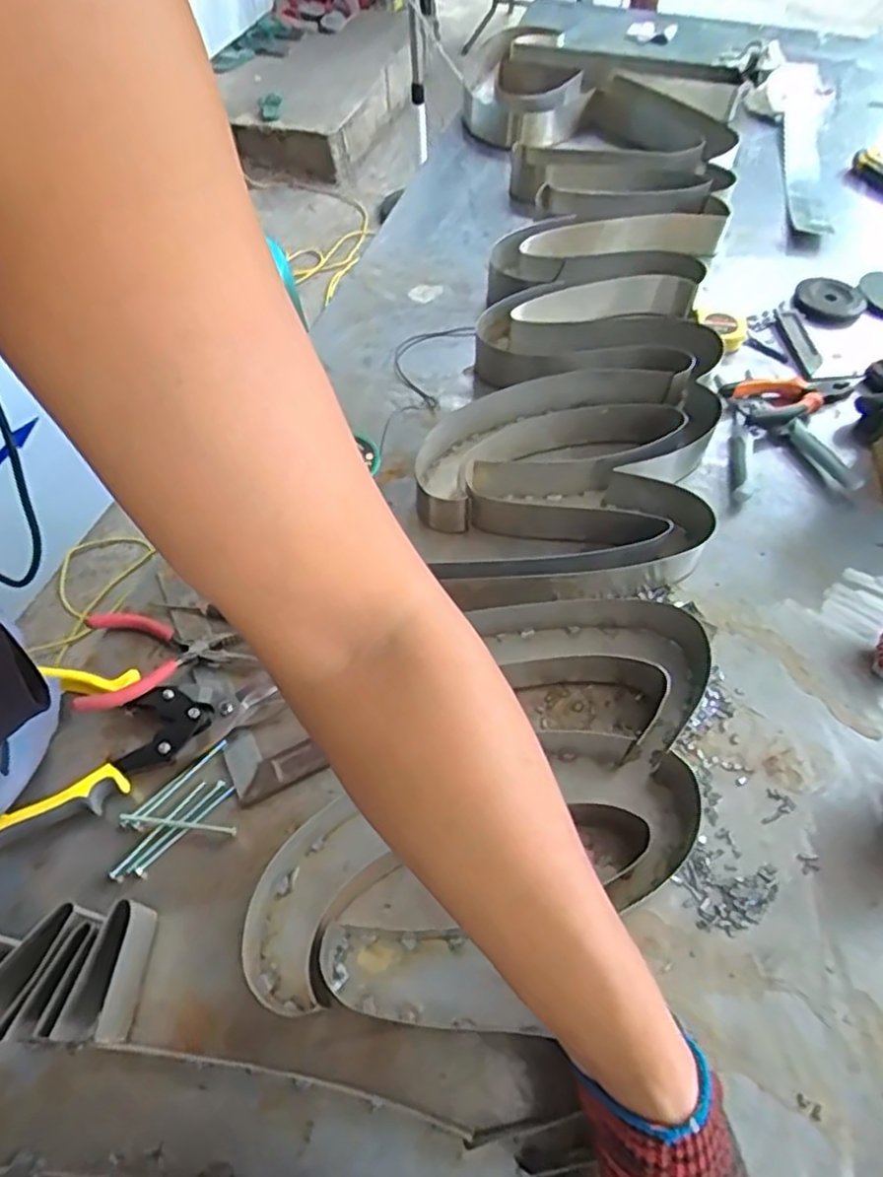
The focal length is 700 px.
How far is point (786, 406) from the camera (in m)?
0.768
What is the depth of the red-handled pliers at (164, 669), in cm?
60.1
